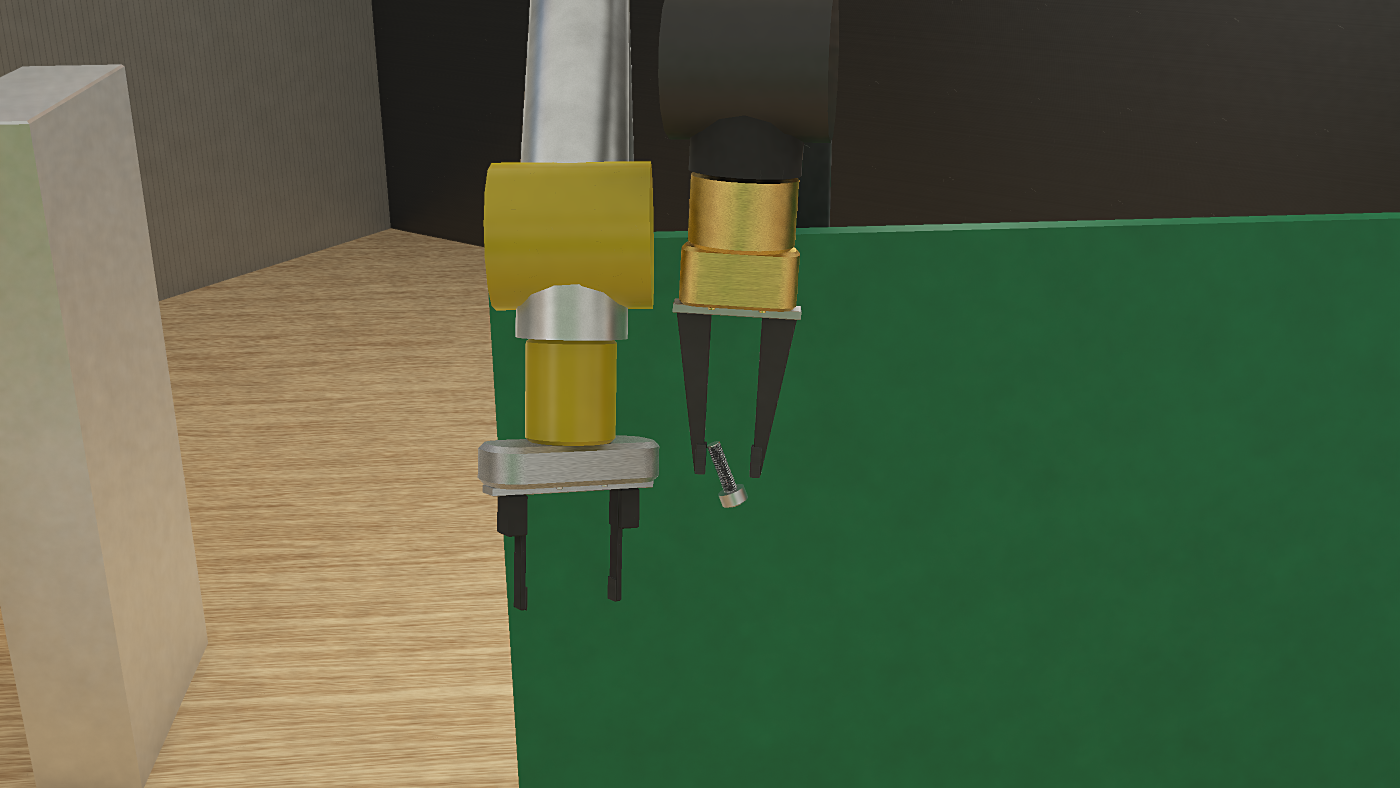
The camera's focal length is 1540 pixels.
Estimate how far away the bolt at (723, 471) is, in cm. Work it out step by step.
True span: about 4.7 cm
Edges: (712, 443), (737, 505)
Apparent span = sqrt((737 - 712)^2 + (505 - 443)^2) = 67 px
Depth = focal length * true span / apparent span = 1540 * 4.7 / 67 = 108.0 cm
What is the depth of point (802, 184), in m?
1.396
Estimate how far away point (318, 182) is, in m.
5.938
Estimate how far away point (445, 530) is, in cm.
374.3
